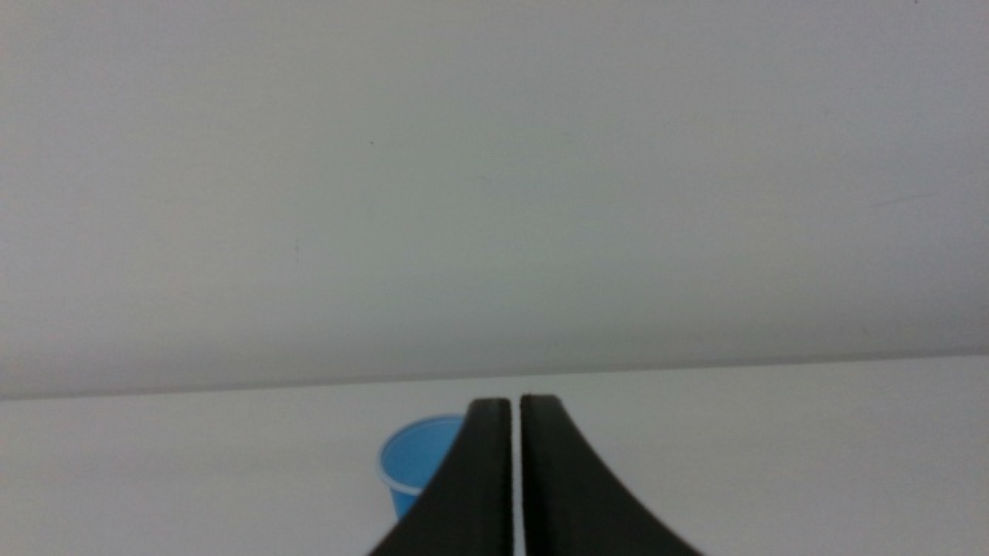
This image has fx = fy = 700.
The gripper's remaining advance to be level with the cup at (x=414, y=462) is 23.6 cm.
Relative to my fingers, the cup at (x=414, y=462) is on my left.
